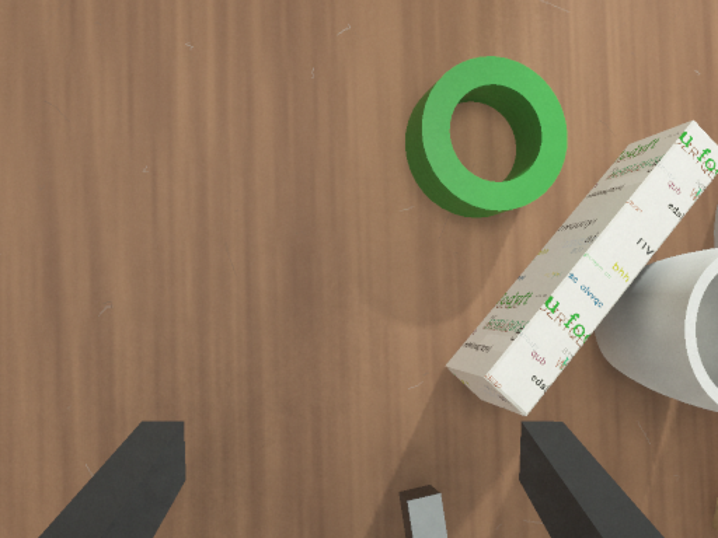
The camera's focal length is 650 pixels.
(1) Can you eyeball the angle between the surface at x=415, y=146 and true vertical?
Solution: 0 degrees
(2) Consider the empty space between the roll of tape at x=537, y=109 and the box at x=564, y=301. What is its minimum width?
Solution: 0.02 metres
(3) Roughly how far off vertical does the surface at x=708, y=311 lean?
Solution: 11 degrees
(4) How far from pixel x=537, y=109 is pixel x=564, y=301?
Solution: 0.06 metres
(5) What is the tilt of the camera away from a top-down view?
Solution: 13 degrees
